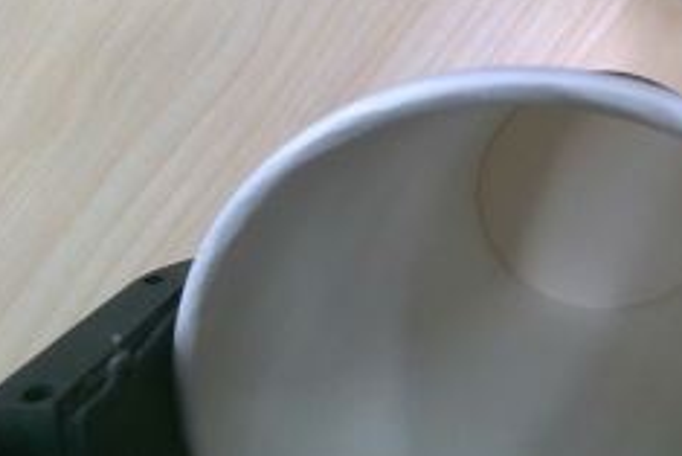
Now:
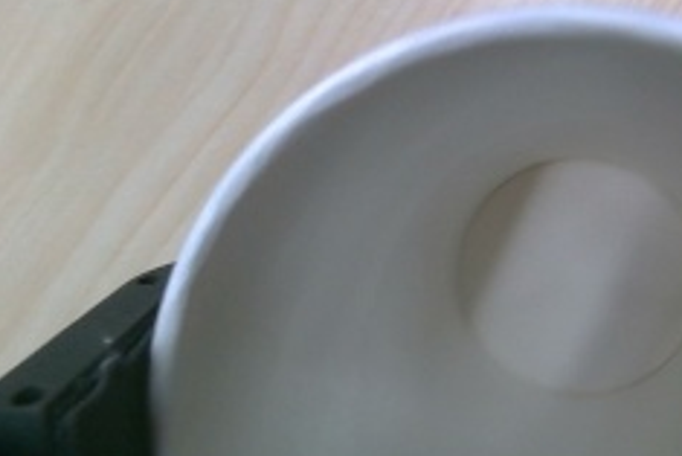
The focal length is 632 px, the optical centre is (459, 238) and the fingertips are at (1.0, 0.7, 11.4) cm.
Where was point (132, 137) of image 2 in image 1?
[135, 115]
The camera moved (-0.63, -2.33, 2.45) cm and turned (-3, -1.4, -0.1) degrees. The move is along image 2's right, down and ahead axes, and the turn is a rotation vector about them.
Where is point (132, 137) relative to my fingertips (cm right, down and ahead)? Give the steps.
In image 1: (135, 115)
Lens distortion: small
Without the rotation = (135, 115) rotated by (3, 1.4, 0.1) degrees = (151, 81)
Disparity in y = 81 - 137 = -56 px
Pixels from centre = 81 - 238 = -157 px
Depth = (focal length * move down - pixels from centre * move ahead) / disparity = (632 * (-2.33) - (-157) * 2.45) / (-56) = (-1472.56 - (-384.65)) / (-56) = -1087.91 / (-56) = 19.4 cm
Right of the camera = (x - centre x) * depth / focal length = (132 - 459) * 19.4 / 632 = -10.0 cm
Down from the camera = (y - centre y) * depth / focal length = (137 - 238) * 19.4 / 632 = -3.1 cm
Offset = (right, down, depth) - fingertips = (-10.0, -3.1, 19.4) - (1.0, 0.7, 11.4) = (-11.0, -3.8, 8.0) cm
If I closed now, would that point be between the fingertips? no
